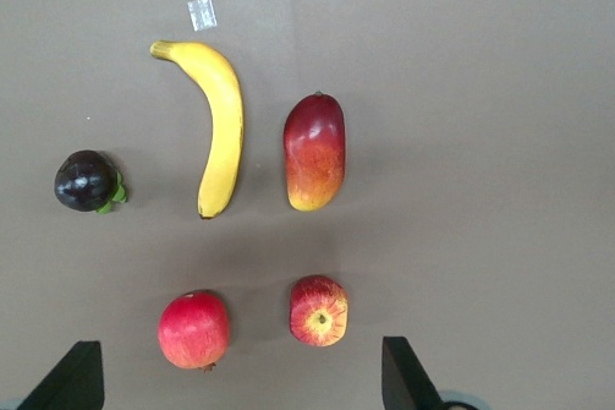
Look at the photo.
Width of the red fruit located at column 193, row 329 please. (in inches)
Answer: 2.9 inches
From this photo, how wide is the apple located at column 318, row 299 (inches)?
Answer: 2.4 inches
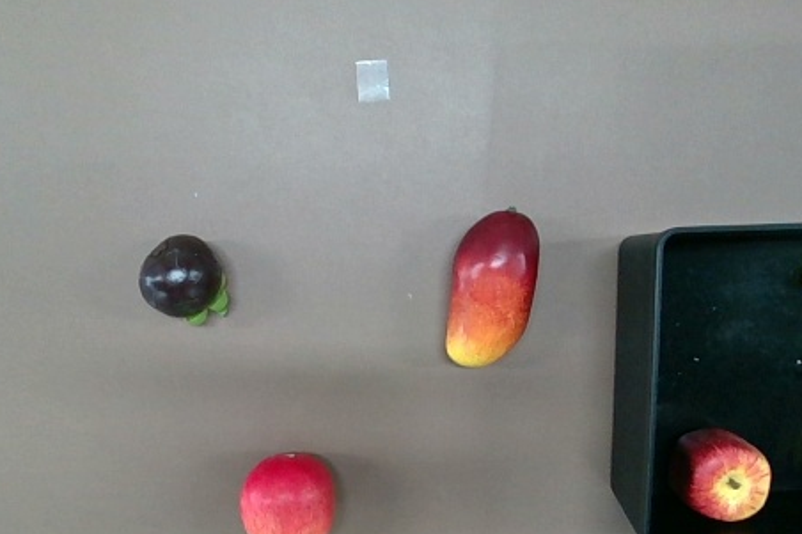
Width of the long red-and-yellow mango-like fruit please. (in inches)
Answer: 2.3 inches
